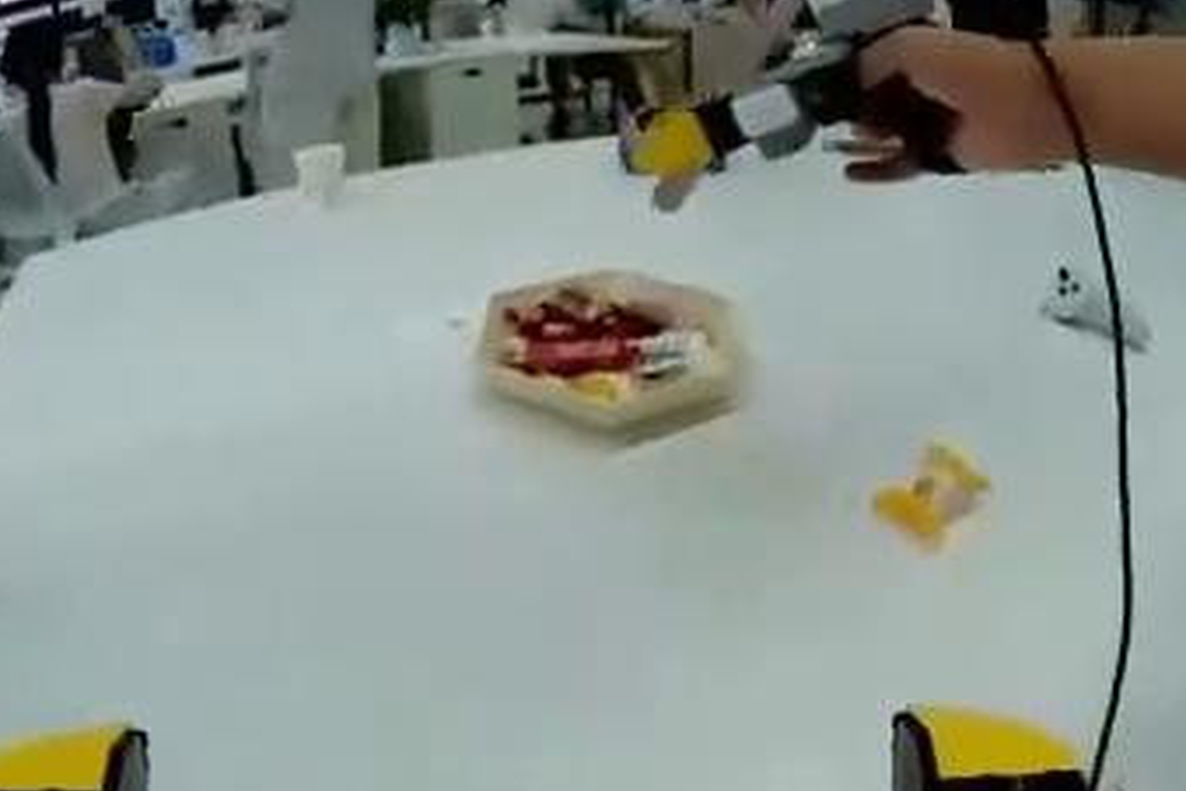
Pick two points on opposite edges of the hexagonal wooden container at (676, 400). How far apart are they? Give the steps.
True size ≈ 20.6 cm
Edges: (482, 321), (741, 381)
Apparent size = √((741 - 482)² + (381 - 321)²) = 266 px
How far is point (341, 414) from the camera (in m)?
0.527
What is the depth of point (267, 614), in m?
0.361
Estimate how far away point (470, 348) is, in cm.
60.3
